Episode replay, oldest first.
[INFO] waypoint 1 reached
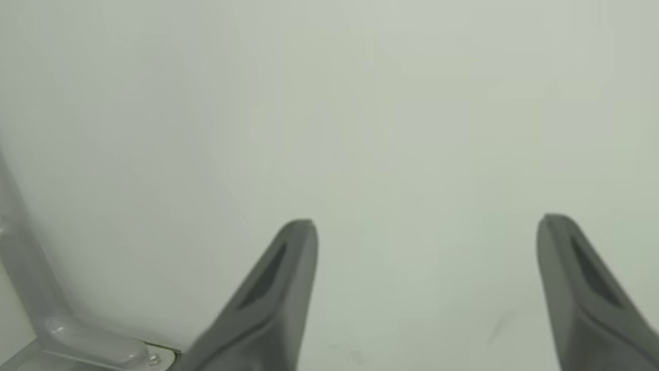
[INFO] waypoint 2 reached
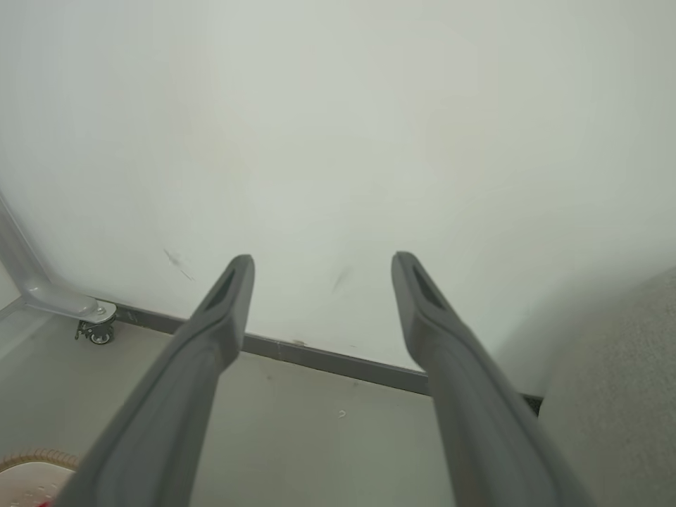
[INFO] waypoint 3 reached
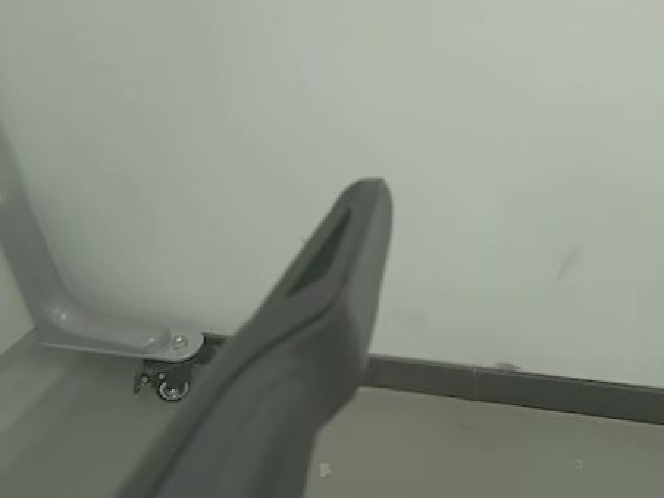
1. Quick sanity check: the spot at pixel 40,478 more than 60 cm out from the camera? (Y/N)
Y
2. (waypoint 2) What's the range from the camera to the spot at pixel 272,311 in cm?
53.0 cm
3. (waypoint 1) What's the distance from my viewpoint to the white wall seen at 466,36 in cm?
40.4 cm
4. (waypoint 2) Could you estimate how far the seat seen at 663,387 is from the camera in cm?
22.2 cm
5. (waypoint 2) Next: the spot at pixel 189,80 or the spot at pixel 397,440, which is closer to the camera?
the spot at pixel 189,80
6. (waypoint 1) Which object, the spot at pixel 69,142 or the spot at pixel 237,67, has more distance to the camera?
the spot at pixel 69,142
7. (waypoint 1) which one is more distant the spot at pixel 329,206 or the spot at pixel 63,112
the spot at pixel 63,112
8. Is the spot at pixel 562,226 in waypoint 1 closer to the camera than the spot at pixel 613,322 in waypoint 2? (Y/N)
Y
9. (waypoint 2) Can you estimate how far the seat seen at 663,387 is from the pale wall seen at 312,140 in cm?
32.8 cm
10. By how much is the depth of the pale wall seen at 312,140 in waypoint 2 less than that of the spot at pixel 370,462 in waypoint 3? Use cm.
41.9 cm
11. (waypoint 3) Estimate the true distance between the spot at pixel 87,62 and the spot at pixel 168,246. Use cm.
21.6 cm
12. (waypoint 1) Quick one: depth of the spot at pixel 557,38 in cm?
37.4 cm
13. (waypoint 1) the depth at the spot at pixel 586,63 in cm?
37.2 cm
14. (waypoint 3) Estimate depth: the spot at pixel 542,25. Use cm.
53.5 cm
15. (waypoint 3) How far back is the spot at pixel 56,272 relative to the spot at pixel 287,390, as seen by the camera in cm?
84.9 cm
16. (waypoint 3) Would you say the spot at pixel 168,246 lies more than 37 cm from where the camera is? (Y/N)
Y
